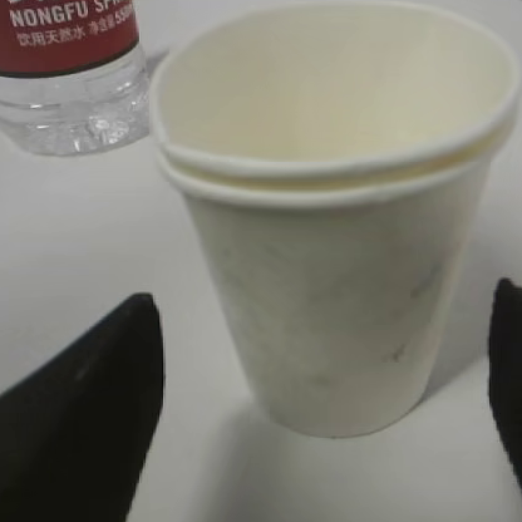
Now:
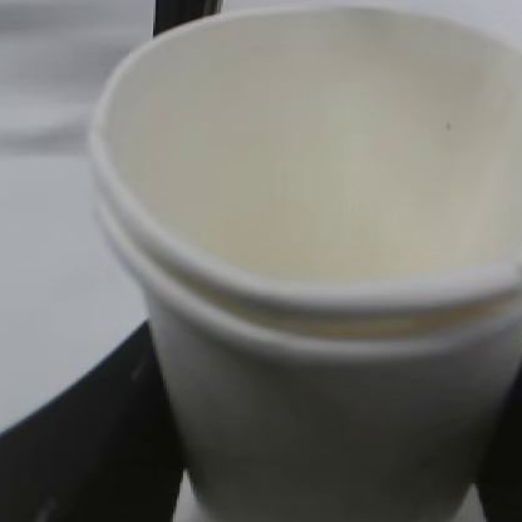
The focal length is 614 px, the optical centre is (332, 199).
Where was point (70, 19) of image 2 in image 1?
out of view
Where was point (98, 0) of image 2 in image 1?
out of view
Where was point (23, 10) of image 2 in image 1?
out of view
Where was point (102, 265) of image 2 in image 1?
out of view
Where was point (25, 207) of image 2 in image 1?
out of view
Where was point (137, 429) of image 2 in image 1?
on the gripper
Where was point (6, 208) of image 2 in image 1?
out of view
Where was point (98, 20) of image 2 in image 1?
out of view
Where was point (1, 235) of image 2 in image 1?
out of view
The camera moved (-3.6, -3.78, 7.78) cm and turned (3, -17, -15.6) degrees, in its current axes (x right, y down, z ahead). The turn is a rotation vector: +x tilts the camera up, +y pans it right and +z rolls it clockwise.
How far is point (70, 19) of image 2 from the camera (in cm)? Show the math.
Same point in image 1: out of view, so can't triangulate
Depth: about 38.1 cm
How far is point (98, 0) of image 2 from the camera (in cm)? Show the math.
Same point in image 1: out of view, so can't triangulate
Depth: about 41.3 cm
